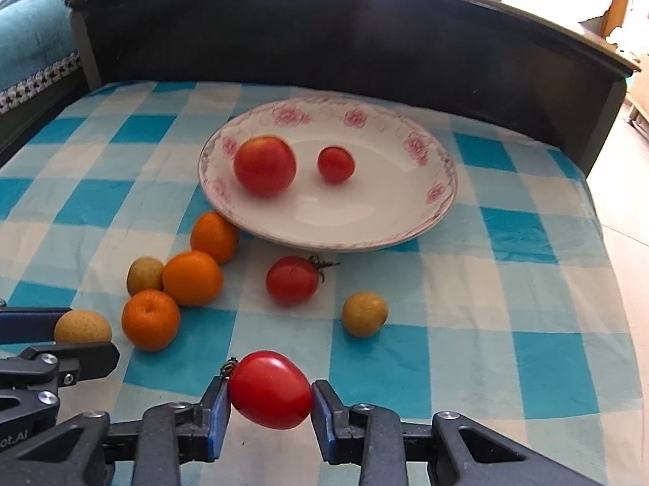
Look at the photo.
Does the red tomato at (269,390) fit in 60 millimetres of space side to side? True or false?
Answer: True.
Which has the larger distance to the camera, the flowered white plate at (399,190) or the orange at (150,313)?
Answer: The flowered white plate.
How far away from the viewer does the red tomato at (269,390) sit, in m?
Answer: 0.128 metres.
